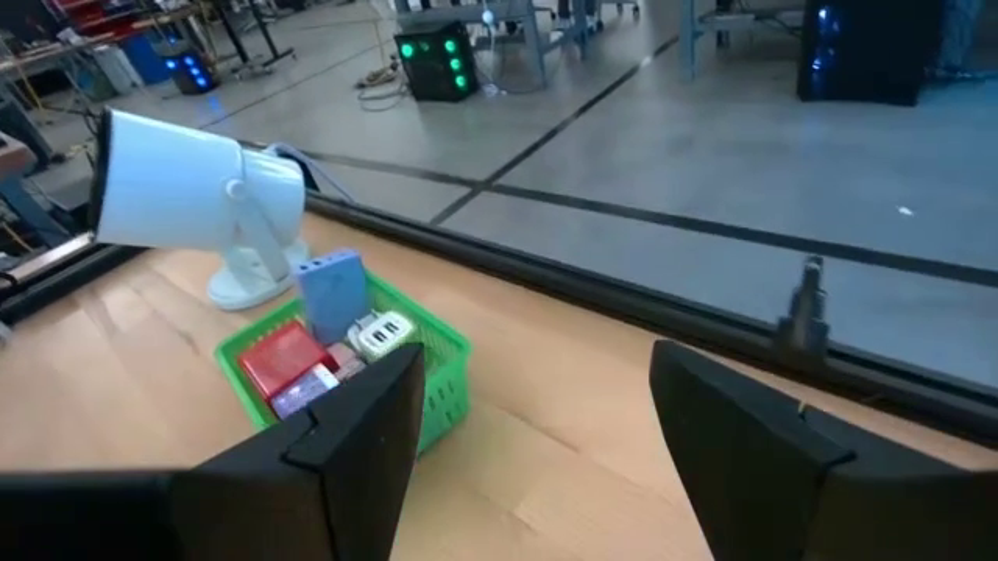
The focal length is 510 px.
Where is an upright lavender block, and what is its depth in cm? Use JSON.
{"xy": [331, 292], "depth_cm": 34.4}
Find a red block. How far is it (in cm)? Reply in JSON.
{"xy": [283, 359], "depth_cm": 30.9}
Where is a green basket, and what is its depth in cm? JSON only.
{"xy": [445, 351], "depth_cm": 29.3}
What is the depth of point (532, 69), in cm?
359.7
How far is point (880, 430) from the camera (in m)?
0.24
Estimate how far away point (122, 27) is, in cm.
520.2
